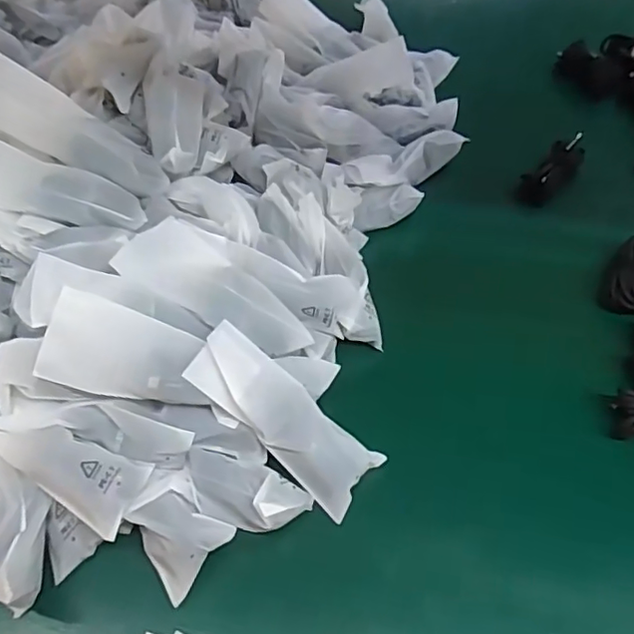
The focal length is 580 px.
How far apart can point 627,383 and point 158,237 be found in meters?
0.375

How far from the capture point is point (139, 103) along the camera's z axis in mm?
503

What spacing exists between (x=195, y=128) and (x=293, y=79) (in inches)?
5.66

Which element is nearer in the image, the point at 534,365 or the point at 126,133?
the point at 534,365

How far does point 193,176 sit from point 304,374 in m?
0.198

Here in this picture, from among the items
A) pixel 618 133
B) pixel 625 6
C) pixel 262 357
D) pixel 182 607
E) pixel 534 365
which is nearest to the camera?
pixel 182 607

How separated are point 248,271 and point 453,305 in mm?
188

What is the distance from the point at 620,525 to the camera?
0.392 meters

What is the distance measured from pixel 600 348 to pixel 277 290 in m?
0.266

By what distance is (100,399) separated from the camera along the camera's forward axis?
407 mm

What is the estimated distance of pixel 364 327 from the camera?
0.470 m

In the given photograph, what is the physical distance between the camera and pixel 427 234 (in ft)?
1.848

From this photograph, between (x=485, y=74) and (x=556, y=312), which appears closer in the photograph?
(x=556, y=312)

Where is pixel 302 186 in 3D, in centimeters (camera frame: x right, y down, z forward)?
(-1.3, -11.3, 50.3)

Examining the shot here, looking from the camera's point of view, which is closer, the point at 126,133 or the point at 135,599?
the point at 135,599

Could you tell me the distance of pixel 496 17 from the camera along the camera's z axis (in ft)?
2.517

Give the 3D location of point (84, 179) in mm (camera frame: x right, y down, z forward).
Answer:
(-182, -107, 453)

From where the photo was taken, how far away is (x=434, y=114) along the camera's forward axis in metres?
0.619

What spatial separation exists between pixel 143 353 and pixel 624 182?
1.616 feet

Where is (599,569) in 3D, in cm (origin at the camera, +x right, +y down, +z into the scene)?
(18.5, 16.5, 38.0)

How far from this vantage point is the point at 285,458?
1.346ft

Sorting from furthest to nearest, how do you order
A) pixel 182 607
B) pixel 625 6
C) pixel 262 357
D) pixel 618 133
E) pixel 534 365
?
1. pixel 625 6
2. pixel 618 133
3. pixel 534 365
4. pixel 262 357
5. pixel 182 607

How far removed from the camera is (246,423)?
1.344ft
